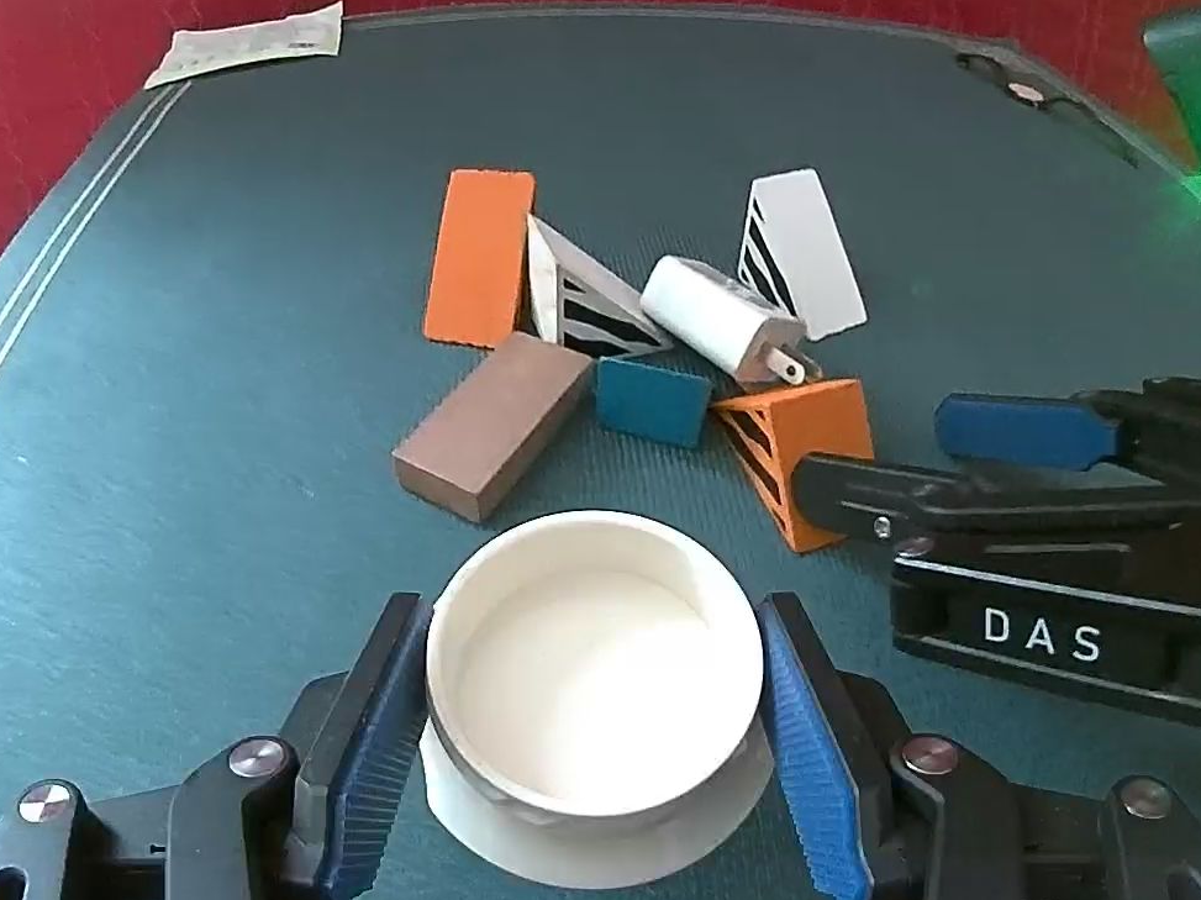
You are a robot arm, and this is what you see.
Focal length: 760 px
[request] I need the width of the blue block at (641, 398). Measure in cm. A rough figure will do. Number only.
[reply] 3
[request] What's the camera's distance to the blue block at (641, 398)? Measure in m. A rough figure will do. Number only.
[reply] 0.21
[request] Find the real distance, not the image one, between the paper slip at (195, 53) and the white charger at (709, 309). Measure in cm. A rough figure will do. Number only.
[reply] 47
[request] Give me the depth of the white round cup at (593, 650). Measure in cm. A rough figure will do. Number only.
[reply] 12
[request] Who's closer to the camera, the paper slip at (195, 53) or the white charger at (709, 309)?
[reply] white charger
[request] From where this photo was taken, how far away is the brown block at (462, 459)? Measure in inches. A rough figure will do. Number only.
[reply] 8
